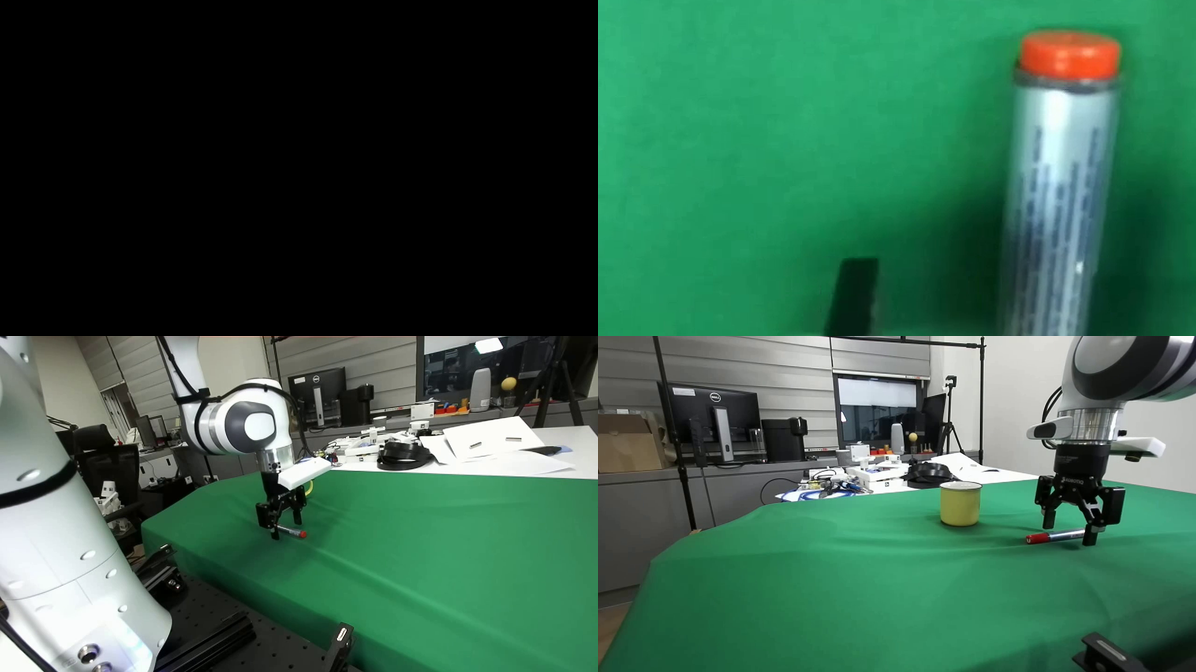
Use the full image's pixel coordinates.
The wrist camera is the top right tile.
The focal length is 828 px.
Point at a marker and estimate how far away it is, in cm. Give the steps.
Location: (1057, 242)
Edge pixels: (1001, 251), (1097, 259)
Span in the image = √((1097 - 1001)² + (259 - 251)²) = 96 px
True span ≈ 1.7 cm
Depth = focal length · true span / span in the image = 828 · 1.7 / 96 = 14.7 cm
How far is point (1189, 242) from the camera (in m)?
0.17
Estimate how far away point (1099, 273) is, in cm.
16.8
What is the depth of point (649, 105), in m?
0.15
